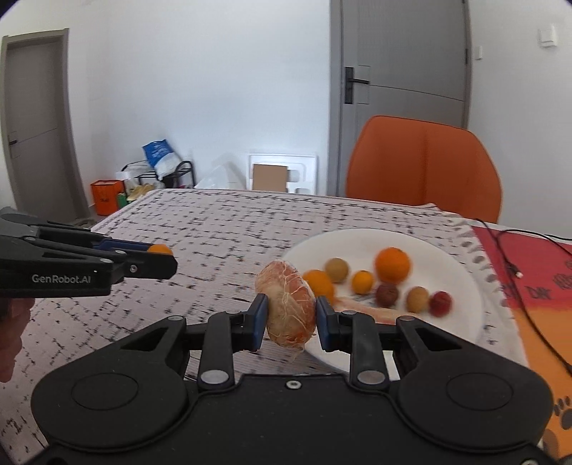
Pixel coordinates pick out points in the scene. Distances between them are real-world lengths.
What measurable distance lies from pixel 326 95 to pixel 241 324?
1654 mm

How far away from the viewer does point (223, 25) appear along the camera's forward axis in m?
1.338

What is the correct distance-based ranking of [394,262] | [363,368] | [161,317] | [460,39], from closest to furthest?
[363,368] → [161,317] → [394,262] → [460,39]

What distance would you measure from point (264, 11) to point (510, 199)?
175.3 cm

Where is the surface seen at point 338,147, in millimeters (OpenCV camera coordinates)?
(282, -556, 1598)

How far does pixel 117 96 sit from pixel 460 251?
2.576m

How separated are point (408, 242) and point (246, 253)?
20.1cm

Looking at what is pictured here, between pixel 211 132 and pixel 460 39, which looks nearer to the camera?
pixel 460 39

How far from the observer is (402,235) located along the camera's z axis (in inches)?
11.94

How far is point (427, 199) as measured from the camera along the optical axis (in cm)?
71.2

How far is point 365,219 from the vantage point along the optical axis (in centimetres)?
41.3

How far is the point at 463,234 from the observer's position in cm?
36.4

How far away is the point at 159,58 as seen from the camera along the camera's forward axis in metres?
1.513

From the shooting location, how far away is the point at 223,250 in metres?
0.339

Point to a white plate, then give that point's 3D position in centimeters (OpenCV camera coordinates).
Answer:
[461, 286], at (17.1, 5.1, 23.0)

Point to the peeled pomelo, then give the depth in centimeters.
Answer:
(287,307), 12.9 centimeters

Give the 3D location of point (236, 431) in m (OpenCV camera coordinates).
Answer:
(-0.011, 0.037, 0.040)

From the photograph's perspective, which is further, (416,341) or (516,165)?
(516,165)

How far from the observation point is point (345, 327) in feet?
0.311
